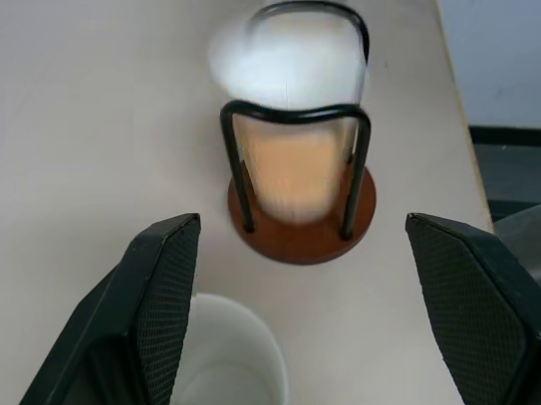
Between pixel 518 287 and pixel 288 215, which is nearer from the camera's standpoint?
pixel 518 287

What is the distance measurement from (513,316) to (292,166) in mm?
157

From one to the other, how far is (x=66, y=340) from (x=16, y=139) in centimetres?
34.4

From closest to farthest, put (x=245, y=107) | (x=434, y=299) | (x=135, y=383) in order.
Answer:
(x=135, y=383)
(x=434, y=299)
(x=245, y=107)

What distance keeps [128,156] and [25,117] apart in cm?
12.1

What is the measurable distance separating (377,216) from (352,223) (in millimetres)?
39

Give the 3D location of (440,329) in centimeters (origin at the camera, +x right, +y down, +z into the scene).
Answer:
(3.7, 2.7, 8.5)

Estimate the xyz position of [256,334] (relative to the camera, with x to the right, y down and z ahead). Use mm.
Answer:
(-6, 56, 166)

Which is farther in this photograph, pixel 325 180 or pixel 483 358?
pixel 325 180

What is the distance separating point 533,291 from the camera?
0.065m

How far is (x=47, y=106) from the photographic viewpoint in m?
0.354

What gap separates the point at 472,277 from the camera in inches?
2.85

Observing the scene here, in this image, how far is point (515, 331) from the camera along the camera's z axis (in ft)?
0.201

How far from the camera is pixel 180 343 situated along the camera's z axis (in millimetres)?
83

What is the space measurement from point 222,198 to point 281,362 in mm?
156

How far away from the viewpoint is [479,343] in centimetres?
7.0

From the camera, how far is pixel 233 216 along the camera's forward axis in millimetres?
274

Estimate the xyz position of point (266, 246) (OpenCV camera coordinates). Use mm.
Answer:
(-3, 29, 260)

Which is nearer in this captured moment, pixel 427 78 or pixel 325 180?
pixel 325 180

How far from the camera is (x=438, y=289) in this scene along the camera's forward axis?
0.086m

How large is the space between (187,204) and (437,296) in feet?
0.732

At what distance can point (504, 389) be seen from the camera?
0.211 ft

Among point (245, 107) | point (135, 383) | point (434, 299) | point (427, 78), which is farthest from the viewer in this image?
point (427, 78)
